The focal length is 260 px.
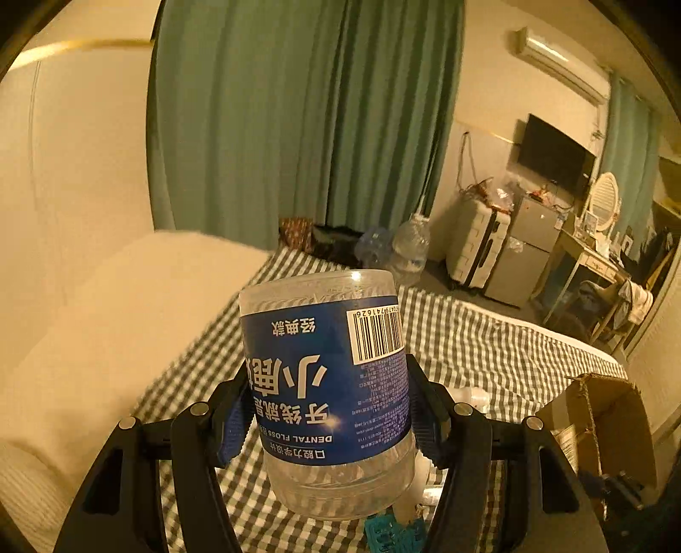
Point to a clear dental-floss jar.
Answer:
(332,395)

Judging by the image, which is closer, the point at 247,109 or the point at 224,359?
the point at 224,359

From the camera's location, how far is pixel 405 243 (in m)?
1.530

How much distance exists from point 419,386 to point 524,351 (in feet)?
1.675

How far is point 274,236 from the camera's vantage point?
143.7cm

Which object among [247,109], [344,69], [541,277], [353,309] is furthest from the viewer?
[541,277]

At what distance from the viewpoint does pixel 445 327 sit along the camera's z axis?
1.496ft

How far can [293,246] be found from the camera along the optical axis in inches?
66.37

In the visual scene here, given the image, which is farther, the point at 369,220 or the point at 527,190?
the point at 369,220

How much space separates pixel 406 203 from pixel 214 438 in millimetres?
2123

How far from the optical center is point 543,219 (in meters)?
1.258

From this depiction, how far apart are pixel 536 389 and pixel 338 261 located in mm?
1412

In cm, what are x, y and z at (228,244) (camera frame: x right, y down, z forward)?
(-24.6, -11.4, 60.1)

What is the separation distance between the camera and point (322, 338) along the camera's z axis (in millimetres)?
67

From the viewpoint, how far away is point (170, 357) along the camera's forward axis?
346 mm

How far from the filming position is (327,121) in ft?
5.536

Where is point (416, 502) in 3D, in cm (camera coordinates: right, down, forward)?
(9.7, 23.7, 21.2)

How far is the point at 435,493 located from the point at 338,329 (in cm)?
29.2
